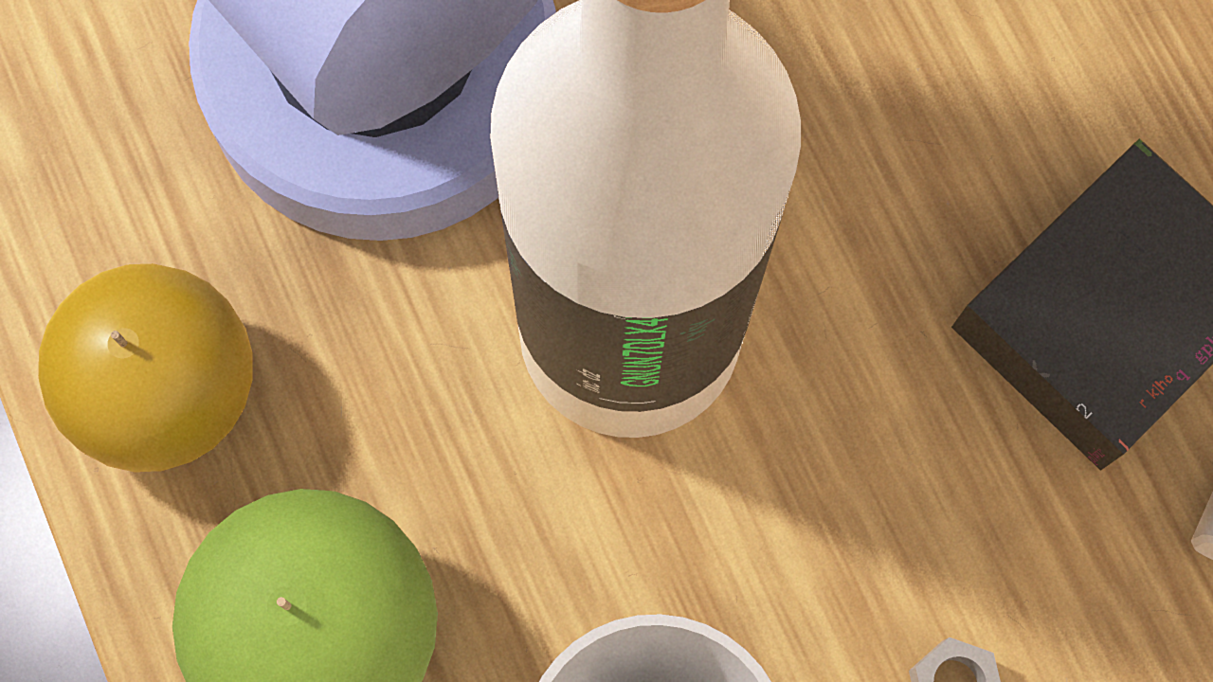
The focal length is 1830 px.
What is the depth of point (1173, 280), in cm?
60.2
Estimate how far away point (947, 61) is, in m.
0.654
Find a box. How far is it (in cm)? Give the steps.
Location: (1106, 307)
Opposite edges: (1045, 229), (1196, 380)
Span in the image = √((1196 − 1045)² + (380 − 229)²) = 214 px
Physical span ≈ 6.9 cm
Distance from the camera = focal length × physical span / span in the image = 1830 × 6.9 / 214 = 59.0 cm
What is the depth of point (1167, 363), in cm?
59.5
